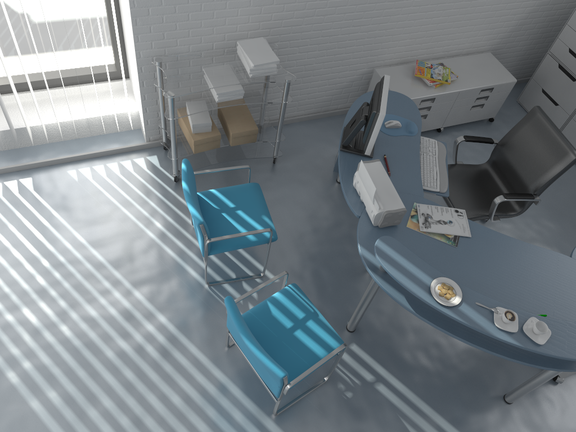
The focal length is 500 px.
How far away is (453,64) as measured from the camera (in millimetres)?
4379

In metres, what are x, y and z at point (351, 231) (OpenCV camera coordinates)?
(0.48, 0.12, 3.73)

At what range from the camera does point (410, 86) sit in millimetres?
4101

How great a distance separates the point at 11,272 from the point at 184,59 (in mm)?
1763

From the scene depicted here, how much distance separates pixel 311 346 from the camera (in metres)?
2.71

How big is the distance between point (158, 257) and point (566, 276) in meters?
2.50

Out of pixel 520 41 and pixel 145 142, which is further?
pixel 520 41

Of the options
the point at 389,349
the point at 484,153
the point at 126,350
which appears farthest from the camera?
the point at 484,153

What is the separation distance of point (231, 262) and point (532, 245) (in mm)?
1884

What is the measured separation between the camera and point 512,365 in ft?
10.6

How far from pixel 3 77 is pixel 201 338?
2459 millimetres

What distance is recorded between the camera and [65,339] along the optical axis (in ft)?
9.68

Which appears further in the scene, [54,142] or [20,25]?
[54,142]

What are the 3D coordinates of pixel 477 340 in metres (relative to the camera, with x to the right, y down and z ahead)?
(0.94, 0.61, 2.47)

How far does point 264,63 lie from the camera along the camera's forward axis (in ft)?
10.7

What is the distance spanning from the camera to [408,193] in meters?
3.00

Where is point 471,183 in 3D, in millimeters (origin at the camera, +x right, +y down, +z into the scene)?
(1317, -232, 3578)

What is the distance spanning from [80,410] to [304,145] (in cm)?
255

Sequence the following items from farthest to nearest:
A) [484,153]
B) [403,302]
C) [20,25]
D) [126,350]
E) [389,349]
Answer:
[484,153] > [20,25] > [389,349] > [126,350] > [403,302]

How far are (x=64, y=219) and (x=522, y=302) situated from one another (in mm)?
2924

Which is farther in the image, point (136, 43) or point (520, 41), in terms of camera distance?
point (520, 41)

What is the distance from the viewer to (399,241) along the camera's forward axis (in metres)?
2.77

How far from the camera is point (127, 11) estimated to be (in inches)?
124
